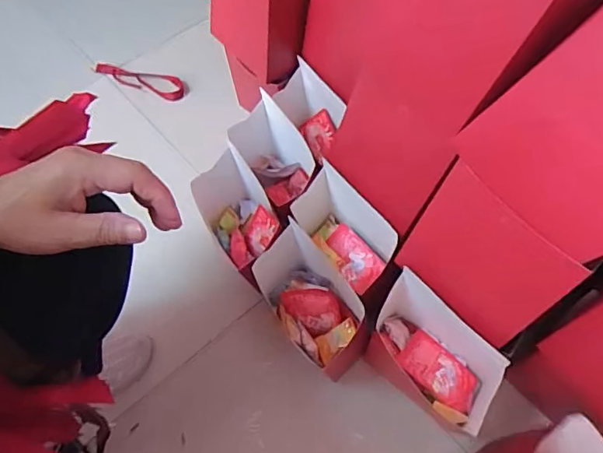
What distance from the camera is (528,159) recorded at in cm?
39.5

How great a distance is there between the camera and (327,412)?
2.179ft

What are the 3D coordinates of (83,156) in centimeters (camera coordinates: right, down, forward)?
(-14.1, -4.6, 31.0)

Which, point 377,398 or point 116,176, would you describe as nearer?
point 116,176

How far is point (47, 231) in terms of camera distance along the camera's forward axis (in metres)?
0.30

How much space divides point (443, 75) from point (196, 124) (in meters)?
0.66

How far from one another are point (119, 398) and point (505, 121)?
0.61 metres

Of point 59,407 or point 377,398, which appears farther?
point 377,398

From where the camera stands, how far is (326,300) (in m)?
0.65

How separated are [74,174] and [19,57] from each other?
4.288 ft

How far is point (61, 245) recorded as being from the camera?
308mm

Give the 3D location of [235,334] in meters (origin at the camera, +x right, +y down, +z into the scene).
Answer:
(-0.100, 0.162, 0.719)

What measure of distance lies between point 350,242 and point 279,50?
0.31 metres

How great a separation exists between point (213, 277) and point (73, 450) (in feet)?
1.14

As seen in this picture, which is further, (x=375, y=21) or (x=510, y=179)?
(x=375, y=21)

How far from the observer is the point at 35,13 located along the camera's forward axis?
4.435ft

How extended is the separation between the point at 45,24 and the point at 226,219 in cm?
100.9

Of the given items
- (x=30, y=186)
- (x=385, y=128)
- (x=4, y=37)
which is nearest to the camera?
(x=30, y=186)

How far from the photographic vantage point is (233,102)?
1.06m

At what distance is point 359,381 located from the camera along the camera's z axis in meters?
0.68

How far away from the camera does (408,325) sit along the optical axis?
699mm

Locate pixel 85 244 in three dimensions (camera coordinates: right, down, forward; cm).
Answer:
(-14.1, 1.1, 31.2)

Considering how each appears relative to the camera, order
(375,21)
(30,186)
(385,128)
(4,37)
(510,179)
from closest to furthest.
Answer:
(30,186) → (510,179) → (375,21) → (385,128) → (4,37)
